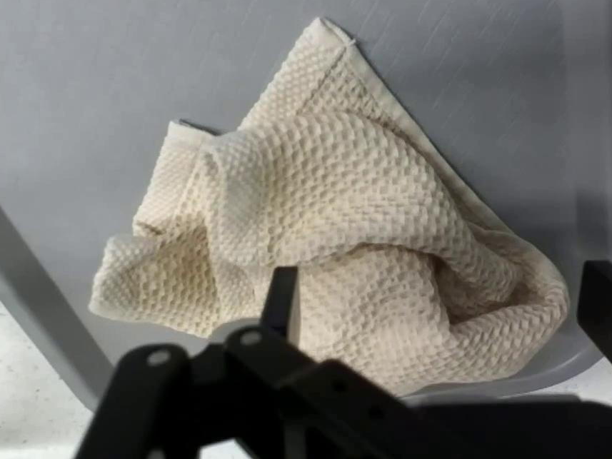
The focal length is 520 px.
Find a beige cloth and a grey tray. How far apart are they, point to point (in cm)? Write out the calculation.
Beige cloth: at (323, 190), depth ≈ 21.5 cm
Grey tray: at (56, 64), depth ≈ 21.6 cm
Gap across the image ≈ 12.2 cm
Depth gap = 21.6 - 21.5 = 0.1 cm
Distance = sqrt(gap across the image^2 + depth gap^2) = sqrt(12.2^2 + 0.1^2) = 12.2 cm
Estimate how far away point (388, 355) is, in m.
0.21
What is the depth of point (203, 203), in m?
0.24
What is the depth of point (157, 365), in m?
0.10
